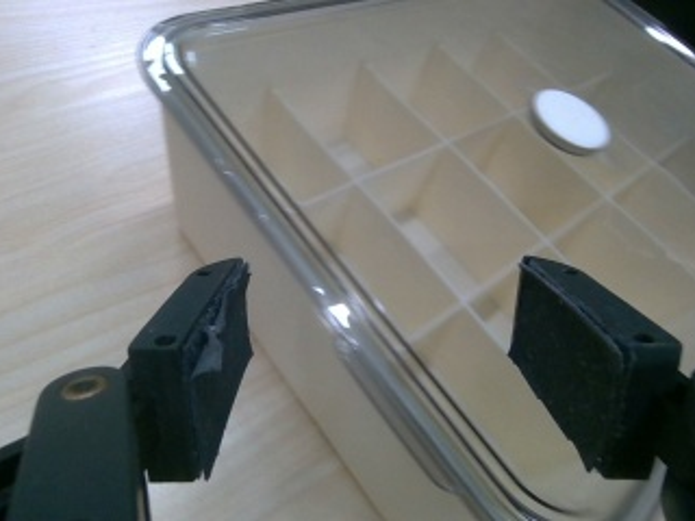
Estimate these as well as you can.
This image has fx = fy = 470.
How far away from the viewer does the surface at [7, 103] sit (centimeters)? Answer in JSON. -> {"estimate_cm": 22.7}
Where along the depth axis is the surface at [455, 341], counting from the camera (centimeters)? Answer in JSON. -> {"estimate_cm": 18.3}
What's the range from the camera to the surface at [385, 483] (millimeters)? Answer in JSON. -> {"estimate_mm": 152}
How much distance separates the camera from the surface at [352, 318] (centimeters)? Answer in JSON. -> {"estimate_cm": 12.1}
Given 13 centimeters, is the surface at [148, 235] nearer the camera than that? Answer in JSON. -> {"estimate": false}
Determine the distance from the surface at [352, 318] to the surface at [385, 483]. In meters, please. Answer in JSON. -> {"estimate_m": 0.066}
